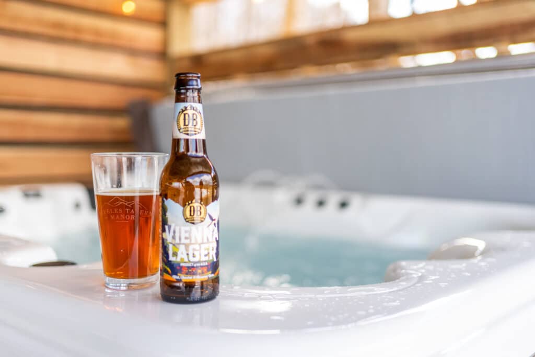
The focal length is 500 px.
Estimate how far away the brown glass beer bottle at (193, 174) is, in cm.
62.4
